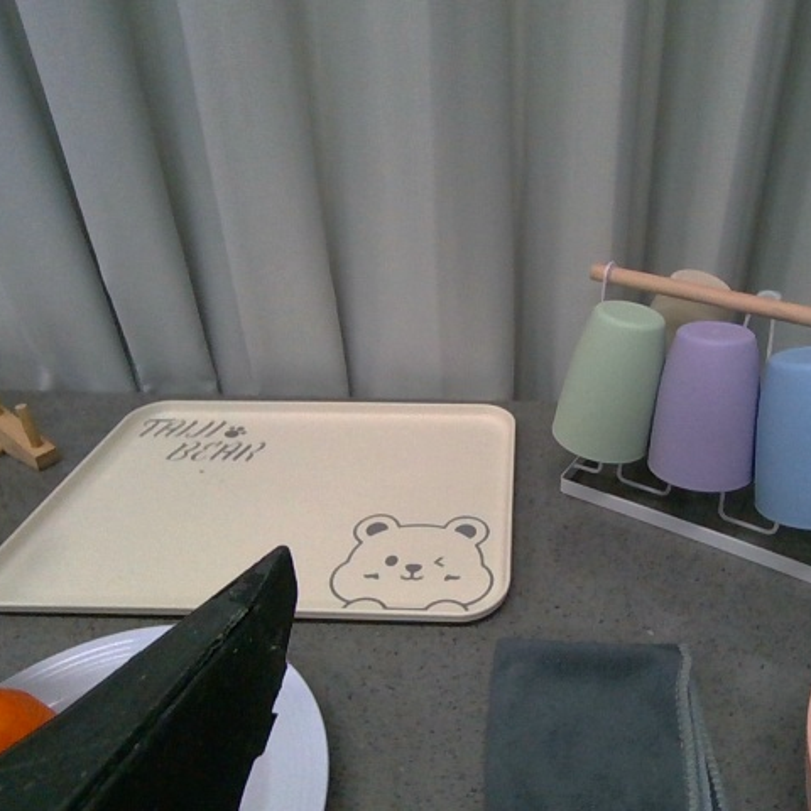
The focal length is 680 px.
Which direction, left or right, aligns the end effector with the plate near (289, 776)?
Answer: left
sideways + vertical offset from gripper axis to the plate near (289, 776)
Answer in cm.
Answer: 11.7 to the left, 26.1 down
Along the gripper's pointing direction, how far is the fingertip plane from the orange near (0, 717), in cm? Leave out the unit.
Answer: 13.4
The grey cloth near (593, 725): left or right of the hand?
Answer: right
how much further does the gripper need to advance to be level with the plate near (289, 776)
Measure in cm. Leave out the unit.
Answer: 12.6
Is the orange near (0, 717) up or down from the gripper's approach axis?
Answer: down
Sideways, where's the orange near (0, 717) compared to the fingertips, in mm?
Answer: 257 to the left
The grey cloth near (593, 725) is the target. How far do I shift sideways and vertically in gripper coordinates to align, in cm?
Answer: 4.3 to the right, 27.2 down
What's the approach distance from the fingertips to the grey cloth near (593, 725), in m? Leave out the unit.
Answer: 0.164
